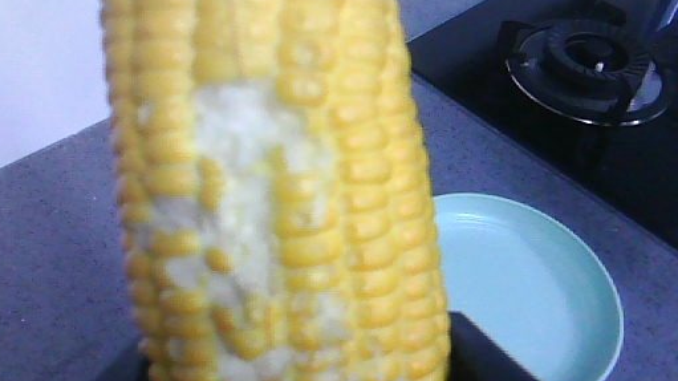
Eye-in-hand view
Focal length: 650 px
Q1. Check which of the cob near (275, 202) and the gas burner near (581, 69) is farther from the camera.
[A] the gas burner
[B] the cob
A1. [A]

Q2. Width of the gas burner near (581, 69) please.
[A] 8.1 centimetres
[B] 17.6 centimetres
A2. [B]

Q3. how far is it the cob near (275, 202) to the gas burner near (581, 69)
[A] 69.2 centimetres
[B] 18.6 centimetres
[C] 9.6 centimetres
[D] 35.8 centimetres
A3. [A]

